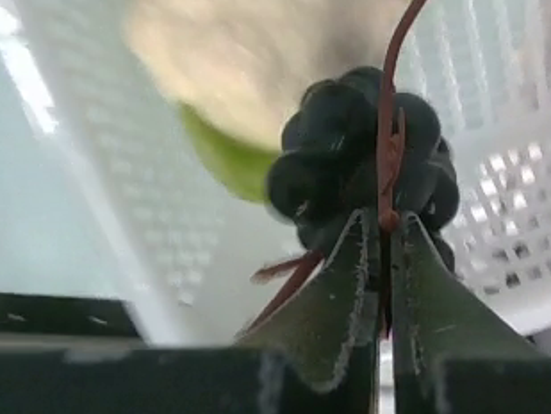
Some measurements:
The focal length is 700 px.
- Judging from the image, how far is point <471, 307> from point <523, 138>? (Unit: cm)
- 29.5 cm
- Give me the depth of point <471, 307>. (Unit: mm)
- 90 mm
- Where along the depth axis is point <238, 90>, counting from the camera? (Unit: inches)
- 10.1 in
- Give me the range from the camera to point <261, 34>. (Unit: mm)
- 251 mm
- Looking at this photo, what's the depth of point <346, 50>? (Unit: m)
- 0.265 m
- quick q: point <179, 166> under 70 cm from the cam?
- yes
